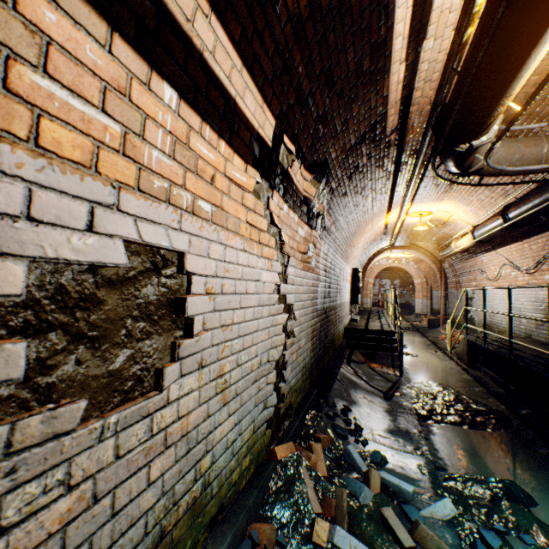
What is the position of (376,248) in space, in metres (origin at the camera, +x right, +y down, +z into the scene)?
(5.47, -1.41, 14.77)

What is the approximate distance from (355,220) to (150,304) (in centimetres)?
648

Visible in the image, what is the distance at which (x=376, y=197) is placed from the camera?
6.74 m

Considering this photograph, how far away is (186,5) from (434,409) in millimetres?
5692

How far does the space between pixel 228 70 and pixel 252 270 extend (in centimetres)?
114

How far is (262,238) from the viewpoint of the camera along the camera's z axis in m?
2.03

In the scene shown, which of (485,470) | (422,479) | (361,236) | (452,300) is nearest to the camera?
(422,479)

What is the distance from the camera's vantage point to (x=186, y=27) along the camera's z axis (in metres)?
1.11

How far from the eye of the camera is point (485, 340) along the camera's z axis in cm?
619

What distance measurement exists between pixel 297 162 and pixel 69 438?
7.86ft

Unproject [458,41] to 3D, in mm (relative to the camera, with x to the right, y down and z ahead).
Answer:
(1452, -1838, 2166)

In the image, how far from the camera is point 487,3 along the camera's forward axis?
1656mm

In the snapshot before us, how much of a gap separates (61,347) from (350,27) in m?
2.87

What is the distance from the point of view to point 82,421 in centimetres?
81

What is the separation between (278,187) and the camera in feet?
7.43

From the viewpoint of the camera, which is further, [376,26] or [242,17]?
[376,26]

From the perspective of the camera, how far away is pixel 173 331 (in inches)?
46.0

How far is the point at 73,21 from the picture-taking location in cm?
74

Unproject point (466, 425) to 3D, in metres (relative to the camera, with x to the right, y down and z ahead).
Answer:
(2.99, 2.35, 4.28)

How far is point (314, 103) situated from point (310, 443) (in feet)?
10.7

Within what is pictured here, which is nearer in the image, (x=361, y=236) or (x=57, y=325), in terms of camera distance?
(x=57, y=325)

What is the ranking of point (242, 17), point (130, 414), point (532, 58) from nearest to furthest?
point (130, 414)
point (242, 17)
point (532, 58)

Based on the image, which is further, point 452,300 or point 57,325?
point 452,300
